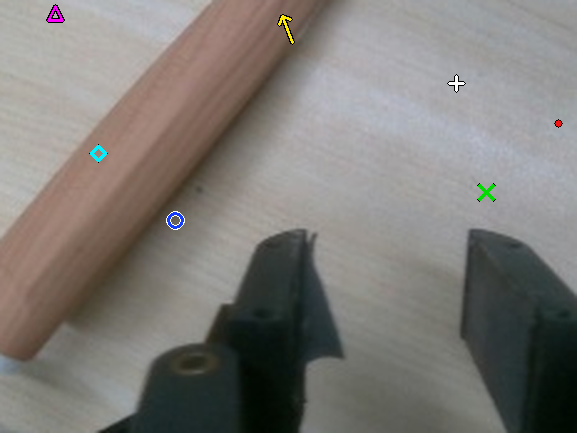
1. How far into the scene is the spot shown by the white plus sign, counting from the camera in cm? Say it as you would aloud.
Thirteen centimetres.
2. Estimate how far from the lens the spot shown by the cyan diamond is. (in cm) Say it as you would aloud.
Thirteen centimetres.
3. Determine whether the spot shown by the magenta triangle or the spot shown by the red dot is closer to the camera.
The spot shown by the red dot.
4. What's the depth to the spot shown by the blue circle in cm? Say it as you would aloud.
Fourteen centimetres.
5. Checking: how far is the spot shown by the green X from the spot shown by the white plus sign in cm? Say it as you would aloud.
Three centimetres.
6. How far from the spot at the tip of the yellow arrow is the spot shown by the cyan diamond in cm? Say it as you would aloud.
Five centimetres.
